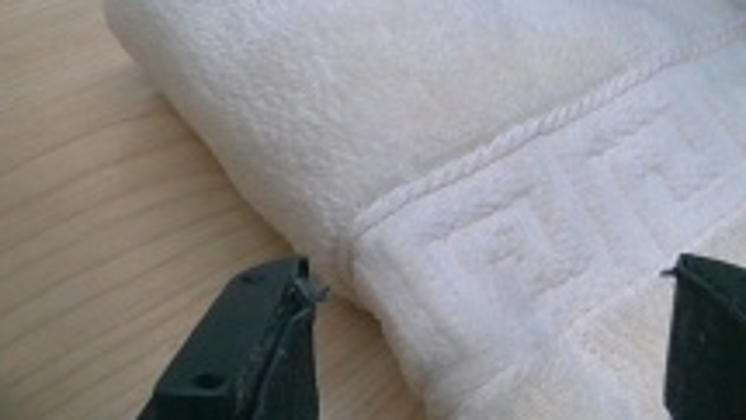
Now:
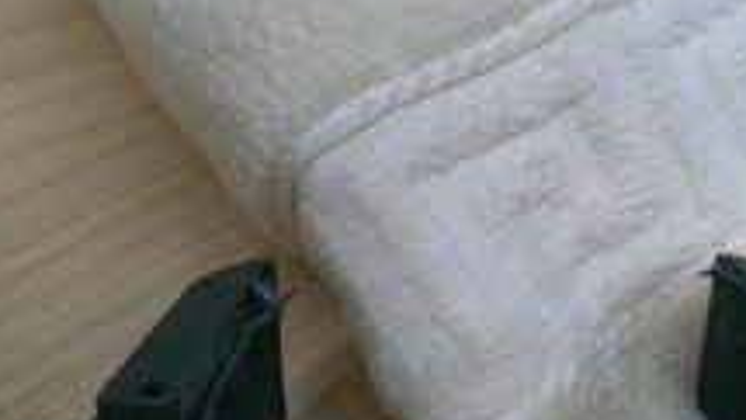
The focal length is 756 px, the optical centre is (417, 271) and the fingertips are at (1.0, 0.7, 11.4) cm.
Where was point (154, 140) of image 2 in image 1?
[239, 230]
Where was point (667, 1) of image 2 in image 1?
[586, 128]
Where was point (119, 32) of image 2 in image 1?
[221, 156]
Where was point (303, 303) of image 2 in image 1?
[344, 346]
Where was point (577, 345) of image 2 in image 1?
[535, 344]
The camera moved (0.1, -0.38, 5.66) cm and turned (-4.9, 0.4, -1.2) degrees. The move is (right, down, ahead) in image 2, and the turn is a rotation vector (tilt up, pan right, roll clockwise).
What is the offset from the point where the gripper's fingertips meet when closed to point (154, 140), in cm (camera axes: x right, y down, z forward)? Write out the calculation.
Same point in image 1: (239, 230)
Lens distortion: small
Without the rotation = (239, 230) rotated by (4.9, -0.4, 1.2) degrees = (233, 161)
Shift in x = 233 - 154 = 79 px
Pixels from centre = 233 - 417 = -184 px
Depth = (focal length * move right - pixels from centre * move ahead) / shift = (756 * 0.1 - (-184) * 5.66) / 79 = (75.6 - (-1041.44)) / 79 = 1117.04 / 79 = 14.1 cm
Right of the camera = (x - centre x) * depth / focal length = (154 - 417) * 14.1 / 756 = -4.9 cm
Down from the camera = (y - centre y) * depth / focal length = (140 - 271) * 14.1 / 756 = -2.4 cm
Offset = (right, down, depth) - fingertips = (-4.9, -2.4, 14.1) - (1.0, 0.7, 11.4) = (-5.9, -3.1, 2.7) cm
Between the fingers? no
